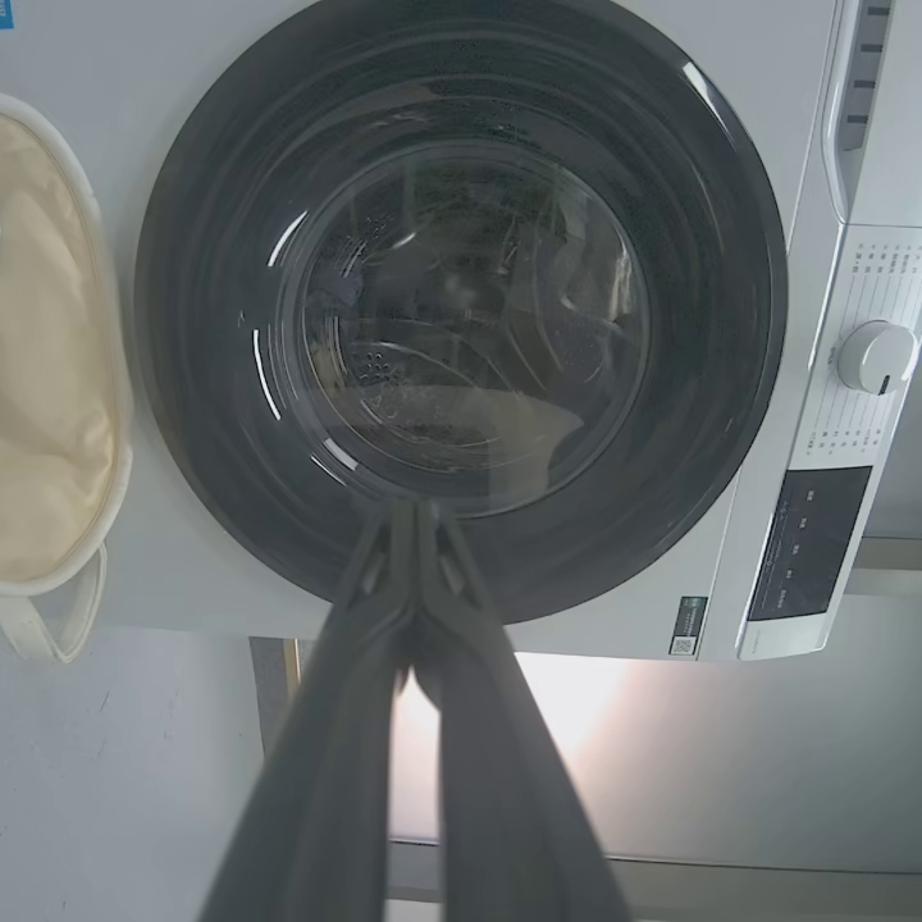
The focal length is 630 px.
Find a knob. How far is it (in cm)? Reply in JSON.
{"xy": [882, 347], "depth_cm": 44.2}
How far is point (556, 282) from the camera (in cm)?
48.9
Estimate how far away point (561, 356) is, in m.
0.505
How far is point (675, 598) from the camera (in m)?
0.556
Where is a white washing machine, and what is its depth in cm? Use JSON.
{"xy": [610, 296], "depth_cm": 47.3}
